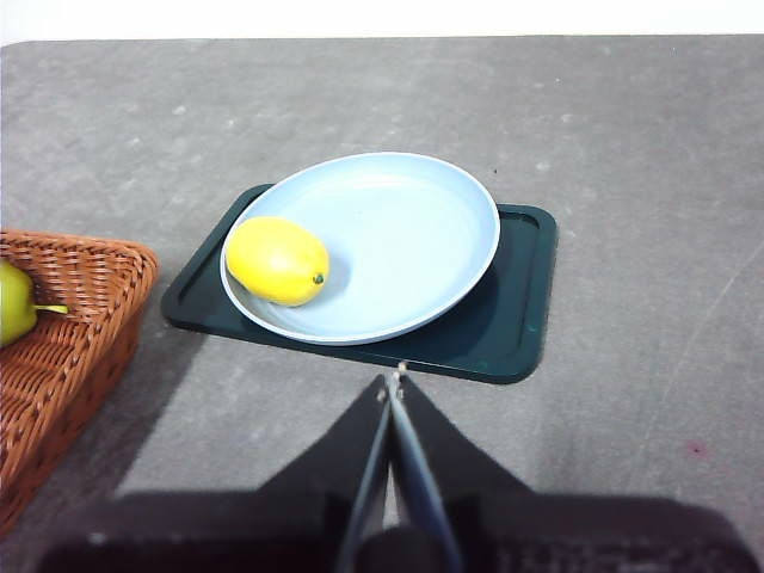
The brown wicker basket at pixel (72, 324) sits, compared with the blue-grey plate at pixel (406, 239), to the left in the photo.
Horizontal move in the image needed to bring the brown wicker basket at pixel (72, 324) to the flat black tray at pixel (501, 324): right.
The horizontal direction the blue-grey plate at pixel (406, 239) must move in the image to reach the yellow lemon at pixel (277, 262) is left.
